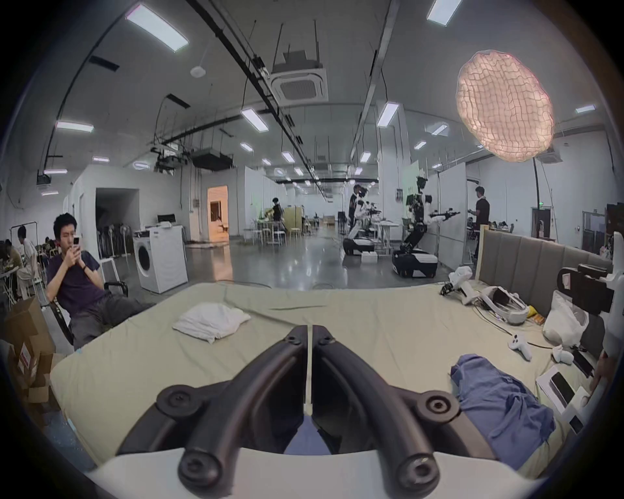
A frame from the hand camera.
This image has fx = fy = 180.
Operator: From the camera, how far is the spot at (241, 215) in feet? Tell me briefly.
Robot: Estimated at 21.6 feet.
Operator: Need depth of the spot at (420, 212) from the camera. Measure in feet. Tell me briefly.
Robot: 7.8 feet, roughly.
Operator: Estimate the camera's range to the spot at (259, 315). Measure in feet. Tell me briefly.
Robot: About 2.4 feet from the camera.
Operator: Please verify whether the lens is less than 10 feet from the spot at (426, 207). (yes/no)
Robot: yes
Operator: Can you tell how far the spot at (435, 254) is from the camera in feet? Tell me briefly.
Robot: 10.4 feet.
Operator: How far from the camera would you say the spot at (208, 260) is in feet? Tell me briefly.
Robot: Maybe 12.6 feet.
